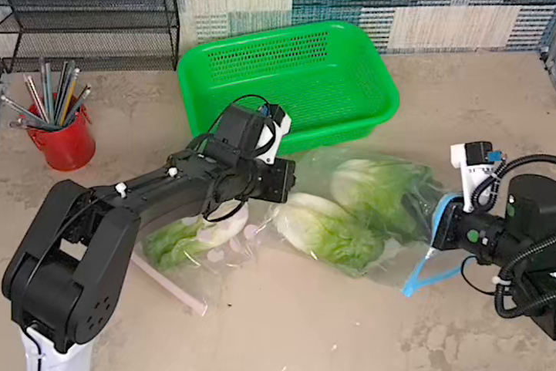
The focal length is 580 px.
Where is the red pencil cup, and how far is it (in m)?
(69, 147), 1.060 m
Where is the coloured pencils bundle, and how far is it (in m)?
(64, 105), 1.023 m
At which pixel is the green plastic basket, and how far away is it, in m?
(325, 80), 1.190 m
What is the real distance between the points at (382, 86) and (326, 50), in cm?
17.5
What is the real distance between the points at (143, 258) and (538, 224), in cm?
54.8
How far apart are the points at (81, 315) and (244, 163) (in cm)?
36.6
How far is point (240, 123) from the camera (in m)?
0.782
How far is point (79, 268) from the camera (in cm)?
54.4
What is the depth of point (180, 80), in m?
1.085
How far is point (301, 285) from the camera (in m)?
0.925
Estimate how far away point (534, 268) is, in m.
0.670
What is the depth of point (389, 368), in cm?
84.0
